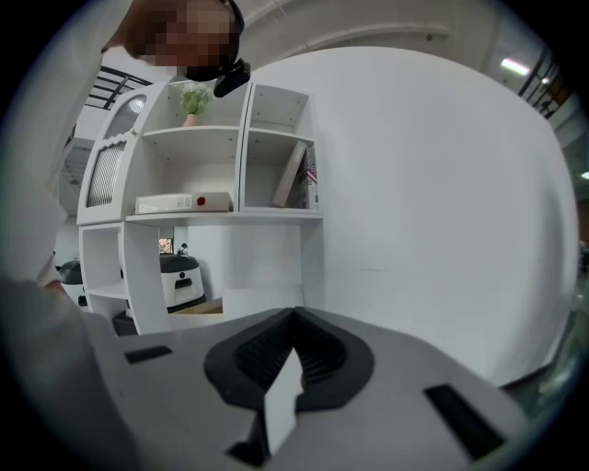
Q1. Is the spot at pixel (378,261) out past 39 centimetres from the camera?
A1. yes

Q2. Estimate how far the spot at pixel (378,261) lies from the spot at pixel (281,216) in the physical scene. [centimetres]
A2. roughly 49.8 centimetres

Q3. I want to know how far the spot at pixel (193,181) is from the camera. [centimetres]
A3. roughly 55.3 centimetres

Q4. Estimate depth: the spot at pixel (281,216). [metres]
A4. roughly 0.445 metres

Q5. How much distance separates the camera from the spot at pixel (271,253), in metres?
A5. roughly 0.877 metres

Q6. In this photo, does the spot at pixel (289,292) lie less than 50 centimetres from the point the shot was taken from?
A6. no

